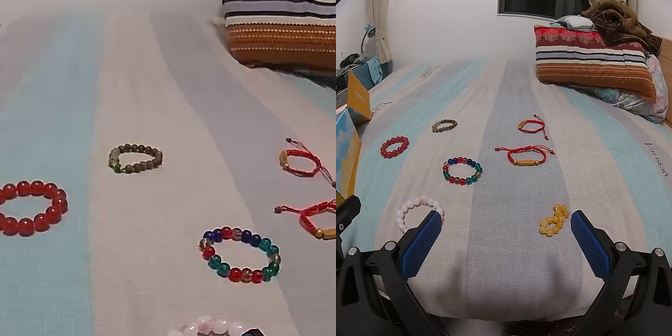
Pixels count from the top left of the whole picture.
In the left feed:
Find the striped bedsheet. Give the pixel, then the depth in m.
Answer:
(35, 103), 0.524 m

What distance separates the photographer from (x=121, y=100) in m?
0.559

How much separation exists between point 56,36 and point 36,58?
20.8 centimetres

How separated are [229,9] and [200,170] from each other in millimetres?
674

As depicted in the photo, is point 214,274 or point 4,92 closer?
point 214,274

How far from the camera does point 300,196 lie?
37.1cm

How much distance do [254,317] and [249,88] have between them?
0.563 metres

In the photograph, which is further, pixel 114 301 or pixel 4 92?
pixel 4 92

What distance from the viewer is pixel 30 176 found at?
0.338 m

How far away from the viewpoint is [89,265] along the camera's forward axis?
9.86 inches

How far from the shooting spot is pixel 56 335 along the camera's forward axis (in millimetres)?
198

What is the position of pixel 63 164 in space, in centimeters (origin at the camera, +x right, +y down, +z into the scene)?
(-10.9, -0.5, 36.4)

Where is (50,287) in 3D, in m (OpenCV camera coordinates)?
(-0.081, 0.082, 0.229)

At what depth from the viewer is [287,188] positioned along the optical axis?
14.92 inches

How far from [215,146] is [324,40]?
1.884ft

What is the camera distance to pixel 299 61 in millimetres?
864

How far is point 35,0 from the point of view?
1105 millimetres

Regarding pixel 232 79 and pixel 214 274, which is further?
pixel 232 79
